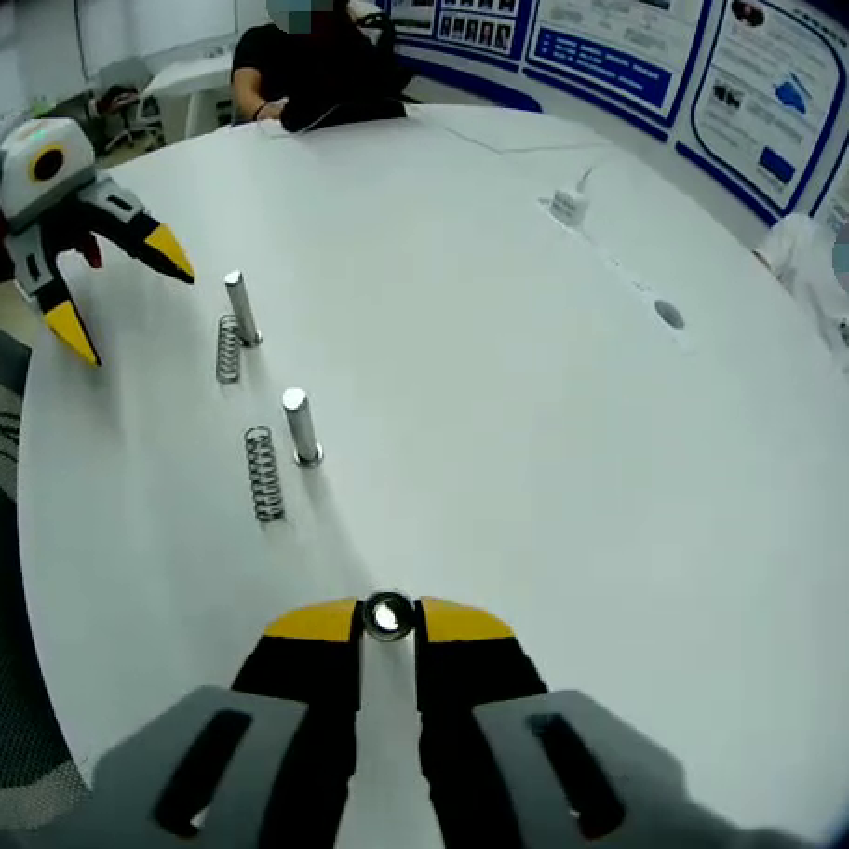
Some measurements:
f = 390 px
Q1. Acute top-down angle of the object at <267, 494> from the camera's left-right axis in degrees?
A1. 71

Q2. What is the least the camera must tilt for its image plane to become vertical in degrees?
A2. 59

